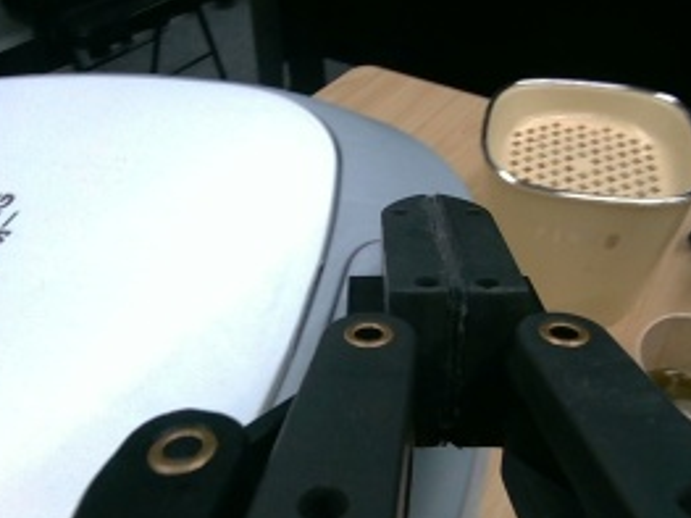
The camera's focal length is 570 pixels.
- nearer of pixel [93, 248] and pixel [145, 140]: pixel [93, 248]
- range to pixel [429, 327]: 8.5 cm
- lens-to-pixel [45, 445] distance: 10.3 cm
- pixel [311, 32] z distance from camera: 149.6 cm
